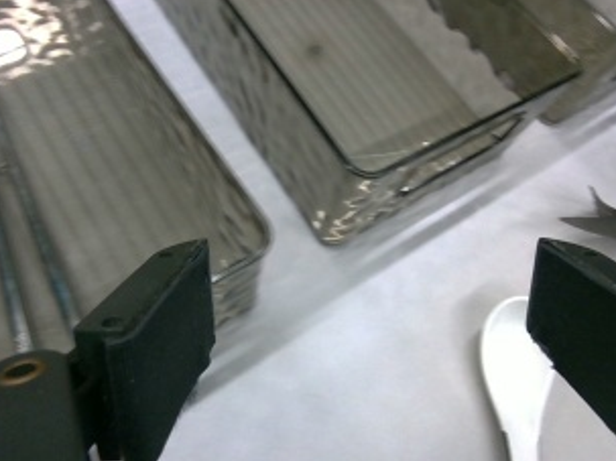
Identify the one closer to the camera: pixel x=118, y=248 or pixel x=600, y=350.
pixel x=600, y=350
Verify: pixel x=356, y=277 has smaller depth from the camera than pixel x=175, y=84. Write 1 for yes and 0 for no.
1
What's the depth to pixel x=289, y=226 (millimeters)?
248 mm
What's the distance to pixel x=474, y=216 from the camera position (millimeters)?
267 mm
